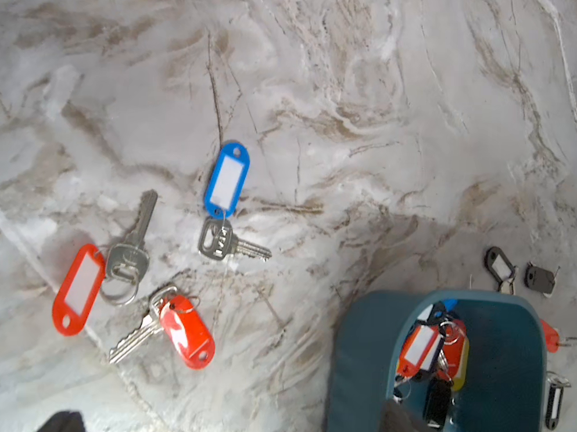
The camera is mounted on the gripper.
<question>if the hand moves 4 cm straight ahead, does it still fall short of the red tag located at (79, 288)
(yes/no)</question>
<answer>yes</answer>
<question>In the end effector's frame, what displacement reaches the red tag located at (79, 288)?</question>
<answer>0.078 m left, 0.036 m down and 0.096 m forward</answer>
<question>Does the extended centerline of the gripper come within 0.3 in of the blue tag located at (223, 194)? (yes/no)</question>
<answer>no</answer>
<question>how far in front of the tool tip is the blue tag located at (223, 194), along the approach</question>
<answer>about 0.160 m</answer>
